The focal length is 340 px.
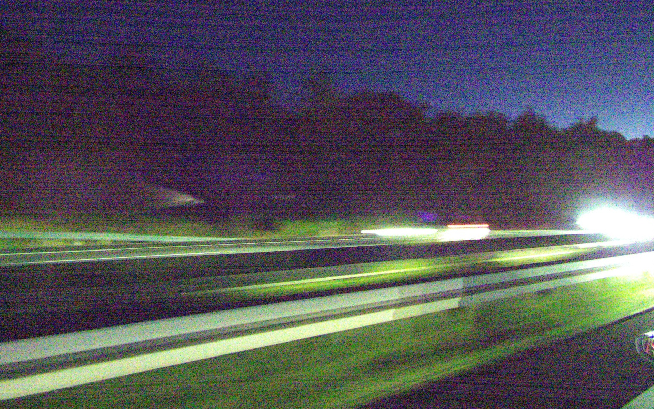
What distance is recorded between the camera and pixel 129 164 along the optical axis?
23.0m

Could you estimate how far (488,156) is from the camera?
46594 millimetres

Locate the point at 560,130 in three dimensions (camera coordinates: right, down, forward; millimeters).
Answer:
(39517, -12620, 57336)

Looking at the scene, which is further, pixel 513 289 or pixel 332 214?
pixel 332 214

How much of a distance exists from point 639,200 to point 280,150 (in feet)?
251

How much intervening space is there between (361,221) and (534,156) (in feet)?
104

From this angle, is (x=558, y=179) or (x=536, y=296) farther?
(x=558, y=179)

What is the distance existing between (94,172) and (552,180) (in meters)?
55.8

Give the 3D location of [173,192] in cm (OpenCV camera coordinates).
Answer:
(-1193, -111, 2573)

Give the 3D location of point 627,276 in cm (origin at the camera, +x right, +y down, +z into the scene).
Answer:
(594, 133, 669)

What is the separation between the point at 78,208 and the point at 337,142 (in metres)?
22.6

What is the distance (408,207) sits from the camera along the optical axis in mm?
35625

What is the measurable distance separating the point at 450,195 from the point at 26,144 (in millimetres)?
36707

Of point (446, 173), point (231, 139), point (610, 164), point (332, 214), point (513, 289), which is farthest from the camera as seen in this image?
point (610, 164)

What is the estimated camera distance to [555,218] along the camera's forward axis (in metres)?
47.4

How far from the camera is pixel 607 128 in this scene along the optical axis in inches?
2736

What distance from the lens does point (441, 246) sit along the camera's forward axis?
6416 mm

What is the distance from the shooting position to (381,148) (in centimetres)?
3605

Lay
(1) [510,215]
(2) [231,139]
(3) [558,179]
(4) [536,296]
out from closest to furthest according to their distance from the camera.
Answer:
(4) [536,296]
(2) [231,139]
(1) [510,215]
(3) [558,179]

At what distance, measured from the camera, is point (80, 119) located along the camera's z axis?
69.2 ft

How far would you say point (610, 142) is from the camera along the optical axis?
2604 inches

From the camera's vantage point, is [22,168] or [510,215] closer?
[22,168]

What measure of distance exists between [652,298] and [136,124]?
2907cm
